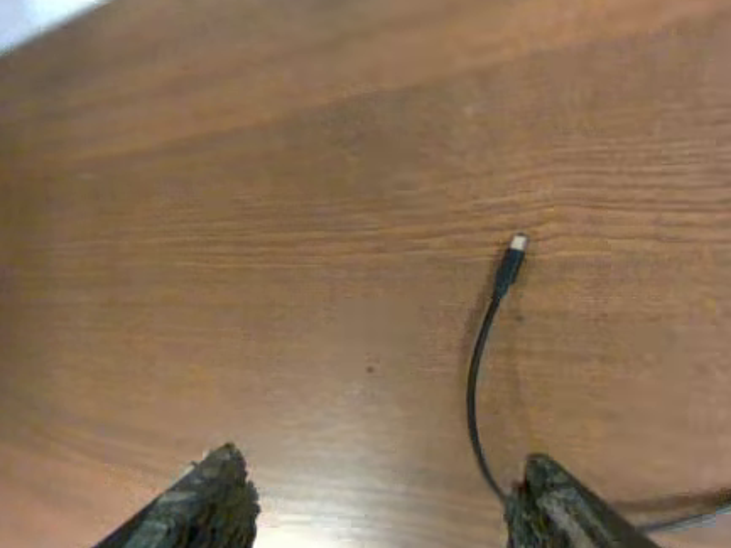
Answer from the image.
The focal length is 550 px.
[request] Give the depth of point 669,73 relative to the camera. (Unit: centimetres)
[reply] 24.8 centimetres
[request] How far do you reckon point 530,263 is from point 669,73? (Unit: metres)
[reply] 0.109 metres
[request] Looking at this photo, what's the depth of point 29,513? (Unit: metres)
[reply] 0.549 metres
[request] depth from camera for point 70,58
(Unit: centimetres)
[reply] 54.8 centimetres
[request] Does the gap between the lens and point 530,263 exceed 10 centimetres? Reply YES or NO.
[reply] YES
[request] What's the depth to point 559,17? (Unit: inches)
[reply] 11.0 inches
